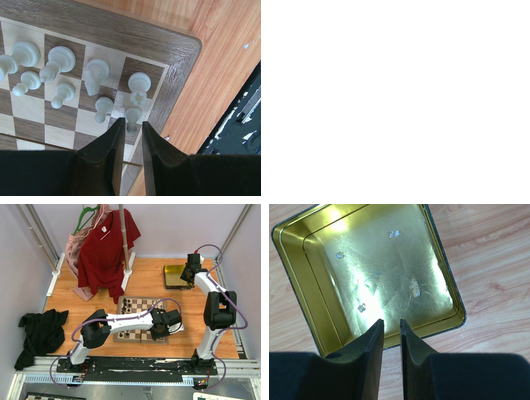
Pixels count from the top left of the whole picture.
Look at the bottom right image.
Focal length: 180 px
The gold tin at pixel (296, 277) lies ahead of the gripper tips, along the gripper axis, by 7.0 cm.
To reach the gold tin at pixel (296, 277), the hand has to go left.
